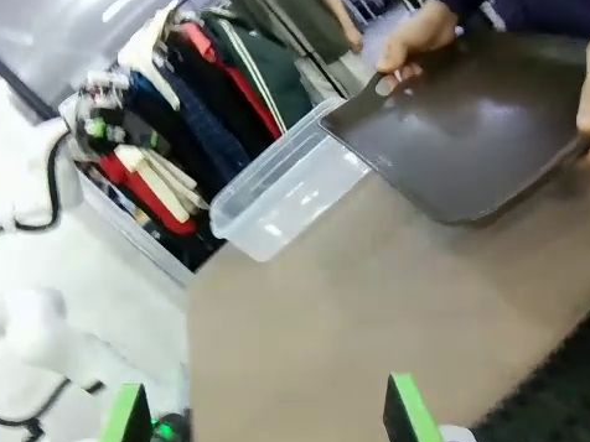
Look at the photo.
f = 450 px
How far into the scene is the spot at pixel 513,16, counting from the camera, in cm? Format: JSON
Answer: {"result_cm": 49.0}
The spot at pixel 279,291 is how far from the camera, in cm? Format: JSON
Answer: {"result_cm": 67.0}
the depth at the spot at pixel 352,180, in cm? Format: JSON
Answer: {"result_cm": 74.7}
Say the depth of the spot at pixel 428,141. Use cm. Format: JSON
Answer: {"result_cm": 47.7}
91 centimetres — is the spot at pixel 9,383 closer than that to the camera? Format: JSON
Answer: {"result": false}
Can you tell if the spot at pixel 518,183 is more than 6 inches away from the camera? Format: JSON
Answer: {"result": true}
